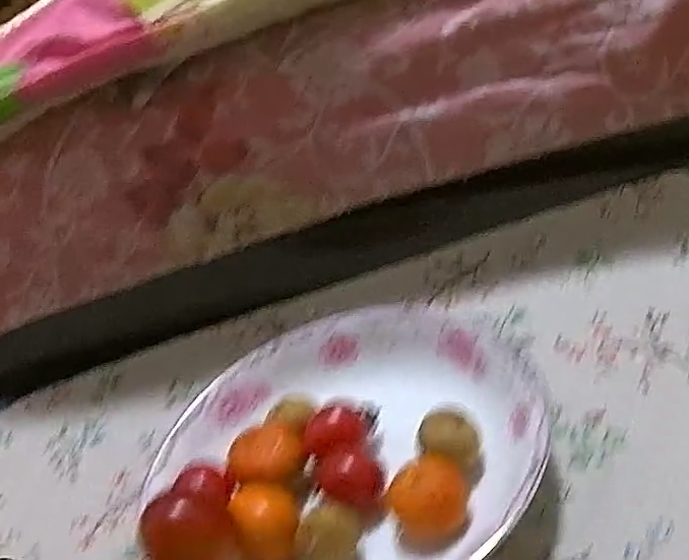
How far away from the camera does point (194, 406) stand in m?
0.368

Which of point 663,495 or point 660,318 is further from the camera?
point 660,318

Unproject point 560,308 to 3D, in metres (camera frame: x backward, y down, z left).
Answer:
(-0.389, 0.013, -0.113)

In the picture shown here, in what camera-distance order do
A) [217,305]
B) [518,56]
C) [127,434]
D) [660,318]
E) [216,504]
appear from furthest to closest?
[217,305] → [127,434] → [518,56] → [660,318] → [216,504]

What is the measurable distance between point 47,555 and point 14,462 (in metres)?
0.099

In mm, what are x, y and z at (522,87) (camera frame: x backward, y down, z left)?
(-391, -106, -92)

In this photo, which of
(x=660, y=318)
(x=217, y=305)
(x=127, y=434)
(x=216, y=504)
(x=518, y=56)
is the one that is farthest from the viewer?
(x=217, y=305)

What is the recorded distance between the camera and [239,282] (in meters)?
0.464

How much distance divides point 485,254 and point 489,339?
0.332 feet

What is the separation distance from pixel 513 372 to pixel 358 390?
0.086 m

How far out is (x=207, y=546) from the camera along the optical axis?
0.265m

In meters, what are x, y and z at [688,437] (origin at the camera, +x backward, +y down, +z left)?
(-0.292, 0.061, -0.145)

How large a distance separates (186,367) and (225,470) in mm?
143

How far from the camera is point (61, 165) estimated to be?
0.450 m

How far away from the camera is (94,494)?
0.394 meters

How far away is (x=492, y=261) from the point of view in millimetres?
428

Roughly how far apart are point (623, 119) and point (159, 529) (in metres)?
0.310

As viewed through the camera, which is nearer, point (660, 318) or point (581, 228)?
point (660, 318)

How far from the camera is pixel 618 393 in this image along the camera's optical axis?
327 millimetres

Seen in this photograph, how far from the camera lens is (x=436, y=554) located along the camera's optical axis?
0.279 metres

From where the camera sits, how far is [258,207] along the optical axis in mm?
436

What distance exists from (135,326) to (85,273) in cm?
4.9

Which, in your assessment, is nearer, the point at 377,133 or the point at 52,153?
the point at 377,133
